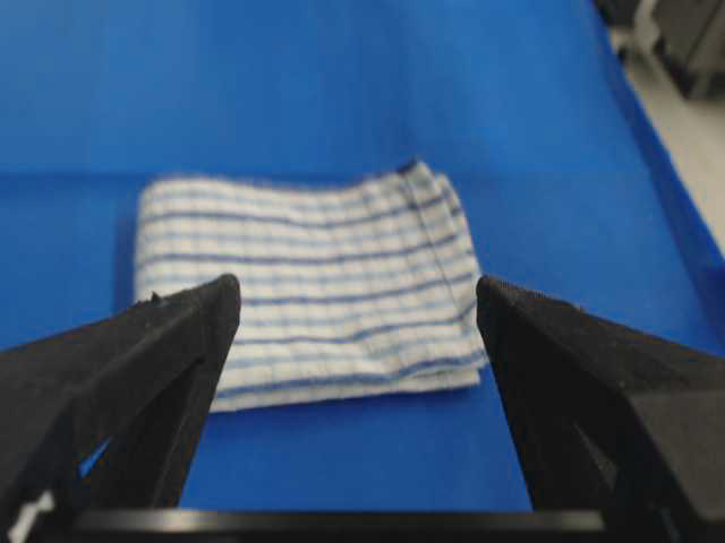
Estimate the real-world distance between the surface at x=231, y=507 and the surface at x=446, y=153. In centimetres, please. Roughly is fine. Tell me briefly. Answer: approx 27 centimeters
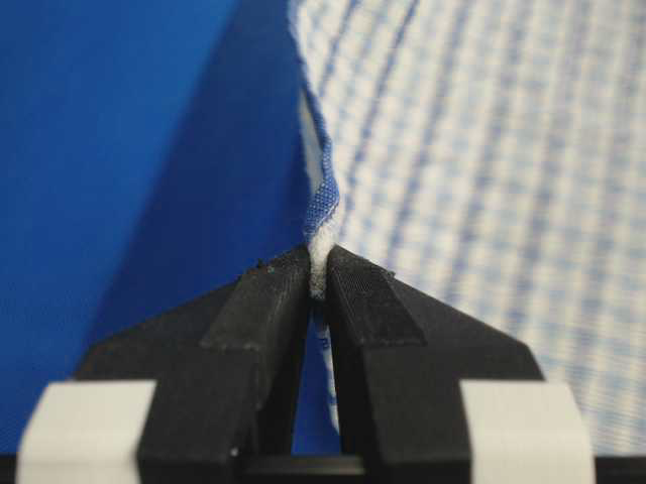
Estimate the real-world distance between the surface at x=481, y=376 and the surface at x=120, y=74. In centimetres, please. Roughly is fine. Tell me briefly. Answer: approx 24 centimeters
